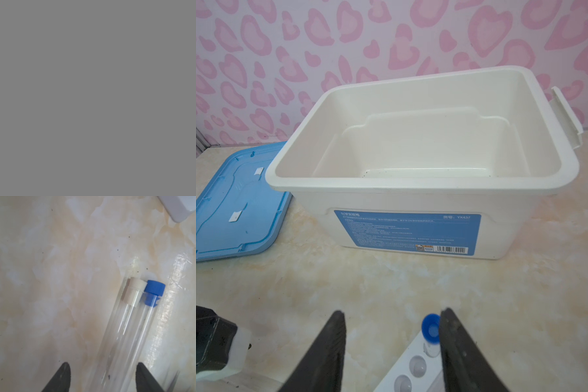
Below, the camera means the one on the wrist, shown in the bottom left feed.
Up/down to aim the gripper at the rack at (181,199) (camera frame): Up.
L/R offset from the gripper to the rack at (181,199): 7 cm to the right.
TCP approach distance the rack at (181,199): 7 cm.
